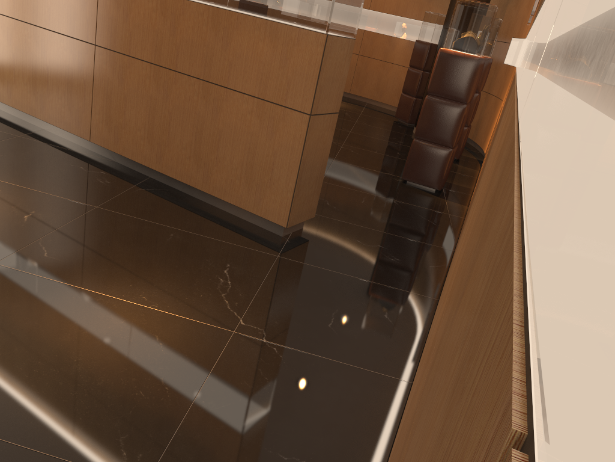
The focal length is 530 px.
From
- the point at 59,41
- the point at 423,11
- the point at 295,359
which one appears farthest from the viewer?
the point at 423,11

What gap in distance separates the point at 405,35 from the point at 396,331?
9.25 metres

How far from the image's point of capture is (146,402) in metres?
2.14

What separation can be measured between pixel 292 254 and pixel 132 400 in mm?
1772

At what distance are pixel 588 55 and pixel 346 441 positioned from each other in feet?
6.81

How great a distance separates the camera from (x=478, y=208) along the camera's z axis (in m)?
1.53

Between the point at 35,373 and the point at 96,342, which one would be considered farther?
the point at 96,342

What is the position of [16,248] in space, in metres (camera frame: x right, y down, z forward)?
(-1.65, 0.10, 3.01)

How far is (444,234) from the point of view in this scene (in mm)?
4785

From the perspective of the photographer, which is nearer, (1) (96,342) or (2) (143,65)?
(1) (96,342)

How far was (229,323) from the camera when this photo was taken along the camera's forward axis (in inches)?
109

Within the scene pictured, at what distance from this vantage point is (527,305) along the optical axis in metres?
0.25

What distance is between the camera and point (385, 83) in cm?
1139

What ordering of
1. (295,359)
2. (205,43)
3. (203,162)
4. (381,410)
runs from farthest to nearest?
(203,162) > (205,43) > (295,359) > (381,410)

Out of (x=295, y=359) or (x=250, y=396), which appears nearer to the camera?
(x=250, y=396)

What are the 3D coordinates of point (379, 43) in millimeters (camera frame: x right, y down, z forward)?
(1531, -3957, 11266)

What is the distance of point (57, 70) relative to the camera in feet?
15.6

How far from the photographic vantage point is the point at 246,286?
10.4 ft

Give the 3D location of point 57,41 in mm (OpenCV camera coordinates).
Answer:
(-2194, -1662, 4671)

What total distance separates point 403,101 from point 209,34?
22.5 ft

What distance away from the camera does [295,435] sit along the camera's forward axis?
7.03 feet

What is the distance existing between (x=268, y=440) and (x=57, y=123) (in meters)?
4.00

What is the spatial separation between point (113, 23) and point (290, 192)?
2068 mm
